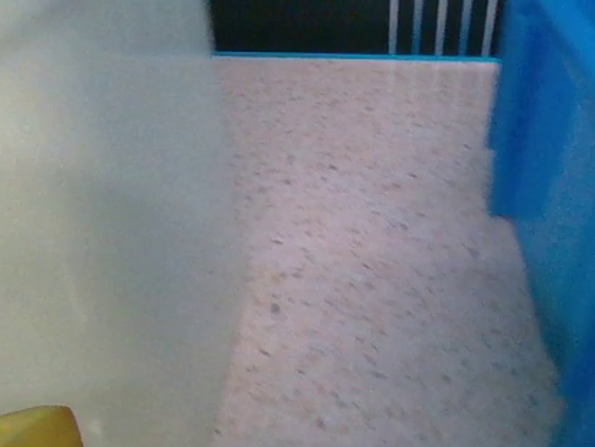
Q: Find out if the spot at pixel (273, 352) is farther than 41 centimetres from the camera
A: no
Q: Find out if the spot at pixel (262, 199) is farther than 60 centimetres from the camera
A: no
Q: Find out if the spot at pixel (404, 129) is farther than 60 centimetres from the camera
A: no
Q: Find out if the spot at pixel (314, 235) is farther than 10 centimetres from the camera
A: yes
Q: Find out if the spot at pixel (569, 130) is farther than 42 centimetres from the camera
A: no
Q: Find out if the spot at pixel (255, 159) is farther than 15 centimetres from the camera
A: yes
